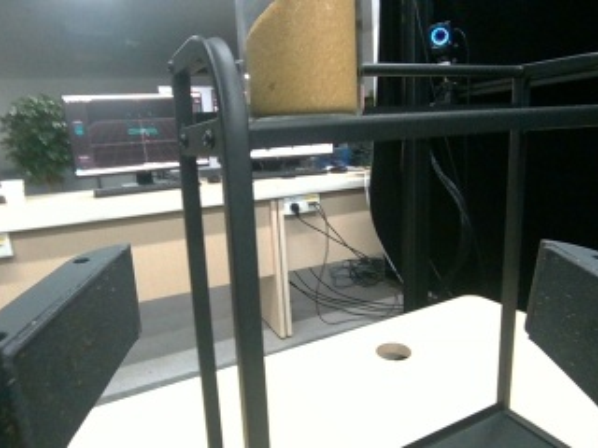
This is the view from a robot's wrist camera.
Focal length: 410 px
nearer the camera, the plant @ (38, 135) or the lit monitor @ (131, 131) - The lit monitor.
the spot at pixel (451, 419) observed depth - 1.1 ft.
the spot at pixel (36, 19) depth estimate - 11.6 ft.
distance from camera to the spot at pixel (363, 161) - 5.8 ft.
